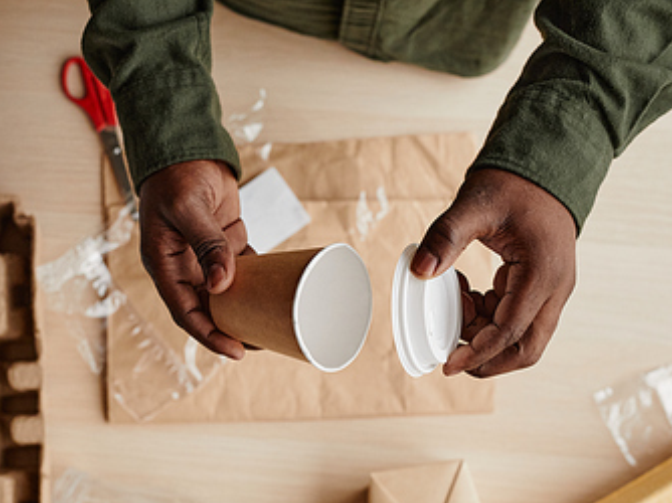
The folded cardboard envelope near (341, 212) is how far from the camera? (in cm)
77.9 centimetres

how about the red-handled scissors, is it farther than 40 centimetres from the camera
yes

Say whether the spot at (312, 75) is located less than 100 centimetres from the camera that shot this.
yes

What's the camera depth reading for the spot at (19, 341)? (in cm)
75.5 centimetres

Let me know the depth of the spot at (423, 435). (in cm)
76.0 centimetres

